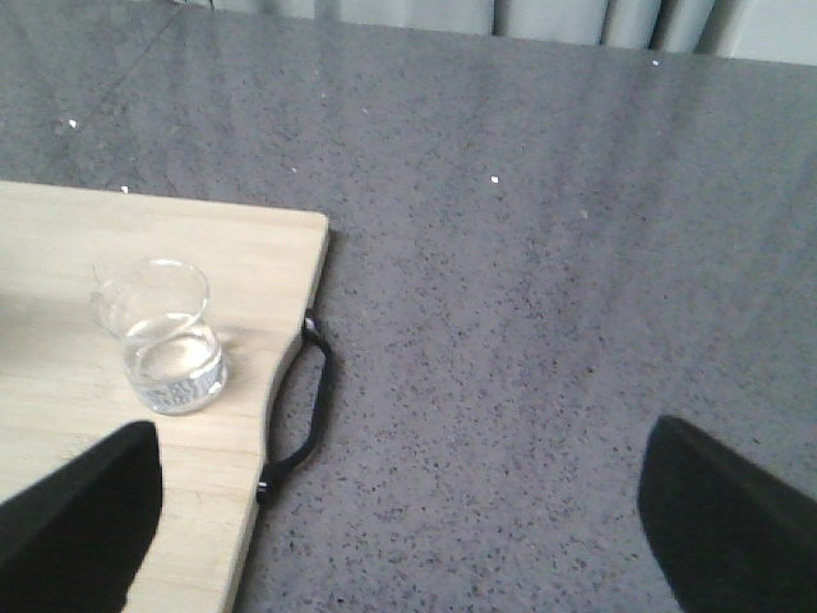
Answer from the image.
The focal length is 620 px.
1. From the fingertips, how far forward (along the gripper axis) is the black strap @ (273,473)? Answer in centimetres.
14.3cm.
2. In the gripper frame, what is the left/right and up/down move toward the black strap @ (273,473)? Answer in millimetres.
Left: 63mm / down: 108mm.
